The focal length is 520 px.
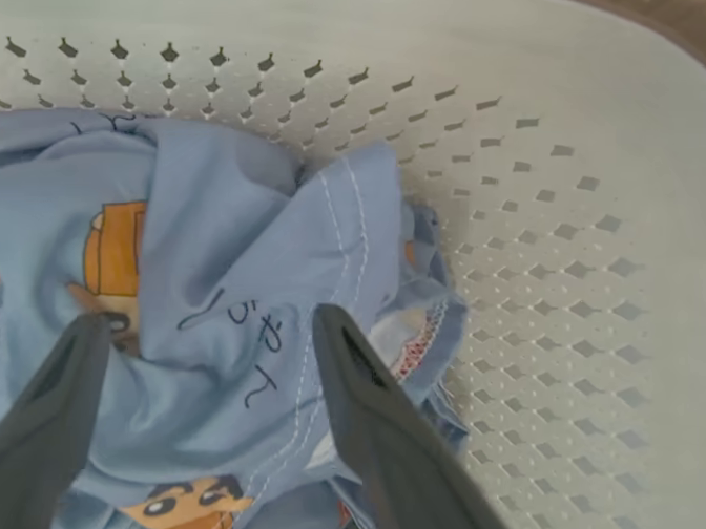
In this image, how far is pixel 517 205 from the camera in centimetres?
15.9

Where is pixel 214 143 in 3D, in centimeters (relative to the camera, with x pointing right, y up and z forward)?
(-3.4, 3.1, 12.7)

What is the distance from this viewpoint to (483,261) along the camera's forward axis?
18.2 cm

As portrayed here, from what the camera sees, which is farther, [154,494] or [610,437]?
[610,437]

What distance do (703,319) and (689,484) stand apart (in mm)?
41

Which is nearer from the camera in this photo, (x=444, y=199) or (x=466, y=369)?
(x=444, y=199)

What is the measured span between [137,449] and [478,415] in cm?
12.7

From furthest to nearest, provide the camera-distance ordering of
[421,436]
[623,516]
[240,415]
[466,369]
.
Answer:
[466,369]
[623,516]
[240,415]
[421,436]

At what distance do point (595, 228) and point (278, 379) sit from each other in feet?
0.291

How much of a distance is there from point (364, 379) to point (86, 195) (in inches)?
3.25

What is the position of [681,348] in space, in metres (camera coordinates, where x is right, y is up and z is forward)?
(0.076, -0.020, 0.142)

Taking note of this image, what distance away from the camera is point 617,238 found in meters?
0.143

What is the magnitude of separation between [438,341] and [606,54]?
0.101m

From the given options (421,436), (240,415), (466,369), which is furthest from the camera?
(466,369)

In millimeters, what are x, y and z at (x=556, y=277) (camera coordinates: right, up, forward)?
(56, -4, 164)

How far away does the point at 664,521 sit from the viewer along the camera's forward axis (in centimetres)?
15.1

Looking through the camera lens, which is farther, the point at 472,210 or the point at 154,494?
the point at 472,210

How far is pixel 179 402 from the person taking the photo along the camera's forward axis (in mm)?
122

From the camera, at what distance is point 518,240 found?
0.168 m

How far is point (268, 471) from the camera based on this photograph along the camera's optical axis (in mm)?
139

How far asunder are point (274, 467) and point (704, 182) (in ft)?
0.383

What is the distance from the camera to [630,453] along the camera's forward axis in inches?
6.18

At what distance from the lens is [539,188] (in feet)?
0.491
